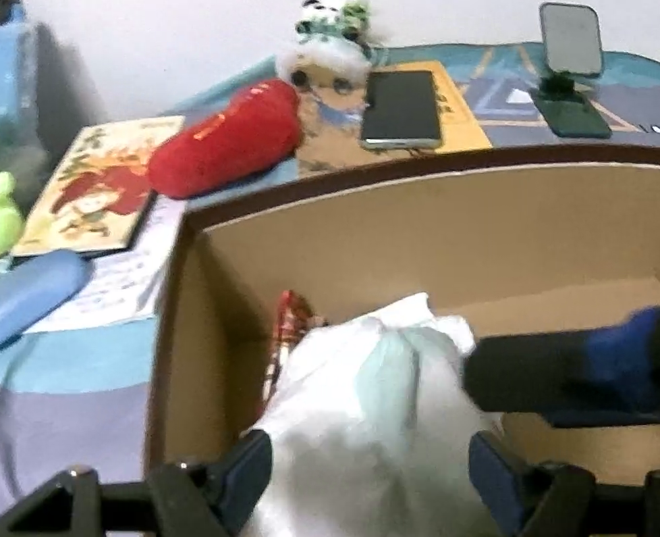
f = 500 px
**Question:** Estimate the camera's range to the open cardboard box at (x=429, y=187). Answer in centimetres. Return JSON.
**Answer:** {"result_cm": 26.8}

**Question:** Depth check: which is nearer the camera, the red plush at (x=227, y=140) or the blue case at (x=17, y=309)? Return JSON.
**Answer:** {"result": "blue case"}

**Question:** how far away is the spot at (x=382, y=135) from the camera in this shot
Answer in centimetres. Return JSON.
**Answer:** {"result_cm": 45.1}

